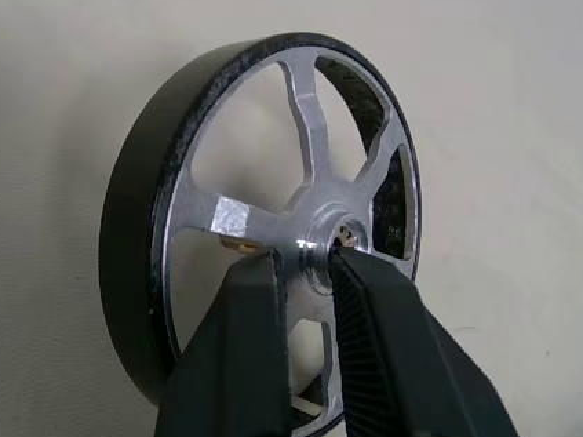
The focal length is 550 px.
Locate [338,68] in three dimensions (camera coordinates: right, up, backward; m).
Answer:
(0.010, 0.032, -0.116)

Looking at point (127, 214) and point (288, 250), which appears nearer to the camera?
point (127, 214)

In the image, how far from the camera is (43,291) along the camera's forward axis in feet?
0.336

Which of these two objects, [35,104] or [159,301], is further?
[35,104]

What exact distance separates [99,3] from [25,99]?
3.6 cm

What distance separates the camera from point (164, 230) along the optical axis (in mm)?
80

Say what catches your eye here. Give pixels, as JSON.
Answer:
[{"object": "spoked rotor", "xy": [273, 208]}]

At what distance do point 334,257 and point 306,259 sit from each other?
1.2 cm

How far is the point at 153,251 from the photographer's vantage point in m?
0.079

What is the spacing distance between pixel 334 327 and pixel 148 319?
0.046 metres

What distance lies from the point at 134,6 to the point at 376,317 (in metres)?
0.108

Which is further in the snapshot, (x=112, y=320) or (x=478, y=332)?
(x=478, y=332)

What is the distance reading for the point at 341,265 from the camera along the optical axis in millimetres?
90

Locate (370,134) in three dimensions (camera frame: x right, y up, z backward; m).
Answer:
(0.019, 0.020, -0.134)

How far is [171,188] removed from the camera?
8.2cm

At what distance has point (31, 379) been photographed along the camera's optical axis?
9.8 centimetres

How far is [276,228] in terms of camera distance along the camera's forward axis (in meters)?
0.103

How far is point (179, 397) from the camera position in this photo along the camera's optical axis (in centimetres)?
6.3
